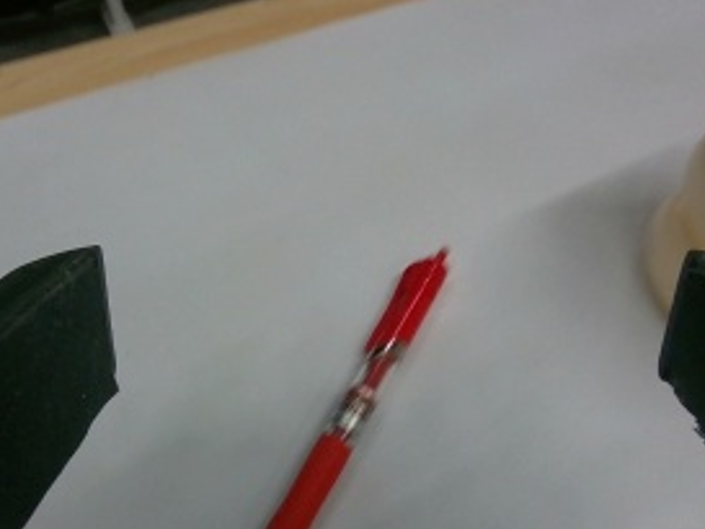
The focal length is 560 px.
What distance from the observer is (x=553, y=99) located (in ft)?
1.058

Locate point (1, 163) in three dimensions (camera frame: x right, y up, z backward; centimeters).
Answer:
(-18.0, 5.2, -27.8)

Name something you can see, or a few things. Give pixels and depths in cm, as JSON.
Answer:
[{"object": "red pen", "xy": [367, 390], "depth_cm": 19.3}]

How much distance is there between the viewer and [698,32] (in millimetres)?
375

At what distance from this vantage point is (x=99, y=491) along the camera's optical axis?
0.179 m

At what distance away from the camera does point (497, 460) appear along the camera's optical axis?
189mm

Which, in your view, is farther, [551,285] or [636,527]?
[551,285]

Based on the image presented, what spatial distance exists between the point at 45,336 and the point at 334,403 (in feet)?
0.457

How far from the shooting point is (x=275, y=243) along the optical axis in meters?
0.248

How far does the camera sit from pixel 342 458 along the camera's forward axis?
0.589ft

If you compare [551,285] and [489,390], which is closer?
[489,390]

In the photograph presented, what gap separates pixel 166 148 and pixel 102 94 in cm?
6.8

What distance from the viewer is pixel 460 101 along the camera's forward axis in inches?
12.53

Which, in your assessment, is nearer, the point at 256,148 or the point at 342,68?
the point at 256,148

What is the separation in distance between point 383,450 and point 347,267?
3.15 inches

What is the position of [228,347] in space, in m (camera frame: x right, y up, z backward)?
(-0.048, -0.032, -0.214)

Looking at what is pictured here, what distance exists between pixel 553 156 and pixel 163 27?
295mm

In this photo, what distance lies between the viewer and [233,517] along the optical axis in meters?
0.176
